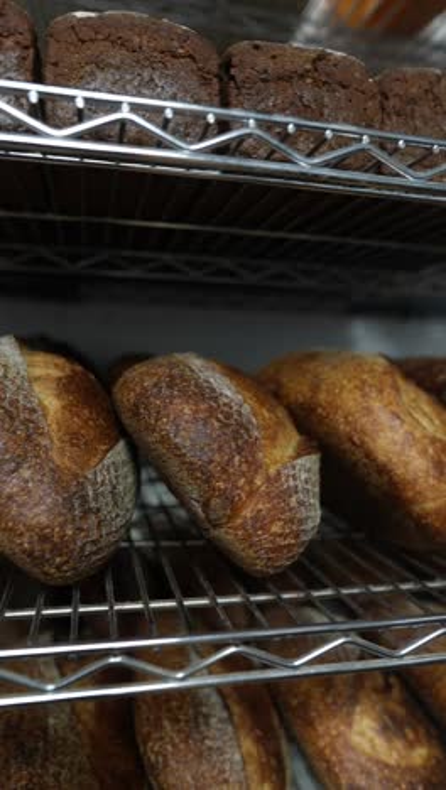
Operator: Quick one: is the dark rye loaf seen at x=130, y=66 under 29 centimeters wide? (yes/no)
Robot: Yes.
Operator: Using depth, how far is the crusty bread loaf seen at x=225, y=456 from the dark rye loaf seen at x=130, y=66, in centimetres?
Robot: About 30.1 centimeters.
